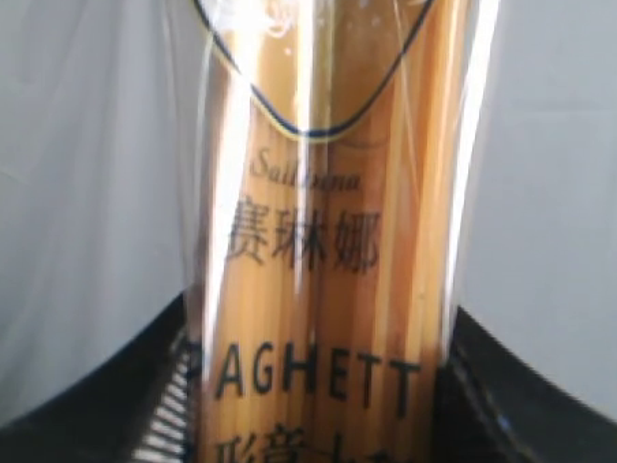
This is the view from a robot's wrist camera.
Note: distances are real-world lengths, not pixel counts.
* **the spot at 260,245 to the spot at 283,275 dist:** 0.006 metres
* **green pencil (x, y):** No green pencil visible
